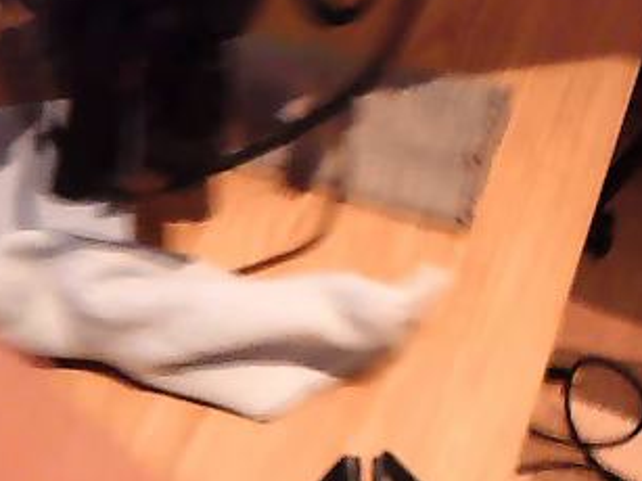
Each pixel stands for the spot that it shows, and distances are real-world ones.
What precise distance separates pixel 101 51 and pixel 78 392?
0.10 meters

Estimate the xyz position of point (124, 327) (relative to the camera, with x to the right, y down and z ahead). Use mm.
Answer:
(-60, 27, 288)

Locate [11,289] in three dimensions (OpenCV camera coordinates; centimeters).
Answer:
(-10.1, 1.6, 31.1)

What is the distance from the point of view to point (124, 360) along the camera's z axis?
288mm

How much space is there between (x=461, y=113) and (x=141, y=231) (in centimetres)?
14.3

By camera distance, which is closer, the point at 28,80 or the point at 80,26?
the point at 80,26

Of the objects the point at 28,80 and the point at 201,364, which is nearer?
the point at 201,364

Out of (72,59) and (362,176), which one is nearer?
(72,59)

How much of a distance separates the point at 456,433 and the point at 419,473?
0.02 metres

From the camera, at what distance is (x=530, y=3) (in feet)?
1.53

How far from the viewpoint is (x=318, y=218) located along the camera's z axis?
352 mm

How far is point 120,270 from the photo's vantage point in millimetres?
311

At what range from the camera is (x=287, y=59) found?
41.3 centimetres

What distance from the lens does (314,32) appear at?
43.4 centimetres

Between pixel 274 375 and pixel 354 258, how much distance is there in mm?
65

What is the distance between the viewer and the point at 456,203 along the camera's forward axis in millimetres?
354

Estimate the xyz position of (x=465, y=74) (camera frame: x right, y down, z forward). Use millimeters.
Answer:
(64, -74, 422)

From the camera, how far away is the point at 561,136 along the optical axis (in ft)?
1.30

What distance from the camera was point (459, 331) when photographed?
1.043ft

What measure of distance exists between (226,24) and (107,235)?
0.09 metres
